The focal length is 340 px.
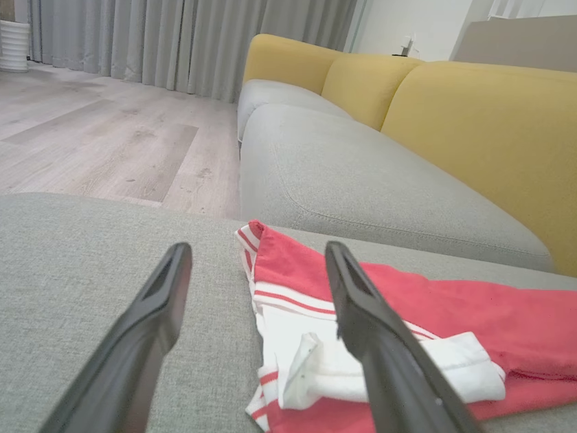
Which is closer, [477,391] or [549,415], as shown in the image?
[477,391]

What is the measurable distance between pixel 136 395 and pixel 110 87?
320.4 cm

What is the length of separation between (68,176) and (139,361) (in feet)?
4.281

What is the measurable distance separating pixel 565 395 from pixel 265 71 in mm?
2697

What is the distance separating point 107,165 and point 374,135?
1025 mm

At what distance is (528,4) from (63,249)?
2084 millimetres

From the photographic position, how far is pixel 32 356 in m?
0.157

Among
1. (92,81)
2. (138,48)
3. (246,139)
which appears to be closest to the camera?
(246,139)

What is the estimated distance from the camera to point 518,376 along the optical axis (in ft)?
0.727

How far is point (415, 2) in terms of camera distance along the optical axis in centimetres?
214.1

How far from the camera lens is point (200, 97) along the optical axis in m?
3.325

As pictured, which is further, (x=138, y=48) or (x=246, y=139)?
(x=138, y=48)

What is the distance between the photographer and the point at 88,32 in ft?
9.670

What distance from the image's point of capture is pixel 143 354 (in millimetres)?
65

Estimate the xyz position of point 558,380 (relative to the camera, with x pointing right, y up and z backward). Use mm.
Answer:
(179, -109, -227)

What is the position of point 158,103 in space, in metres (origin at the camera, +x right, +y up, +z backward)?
(-1.009, 0.880, -2.548)

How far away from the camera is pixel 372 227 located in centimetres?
55.3

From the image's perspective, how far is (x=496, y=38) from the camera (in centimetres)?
144.5

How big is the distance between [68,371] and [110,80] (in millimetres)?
3459

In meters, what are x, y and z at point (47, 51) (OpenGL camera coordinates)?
(-2.253, 1.550, -2.936)

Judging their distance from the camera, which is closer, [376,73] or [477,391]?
[477,391]

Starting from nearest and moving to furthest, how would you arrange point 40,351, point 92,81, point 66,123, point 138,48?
point 40,351 < point 66,123 < point 92,81 < point 138,48

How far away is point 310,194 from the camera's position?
580 mm
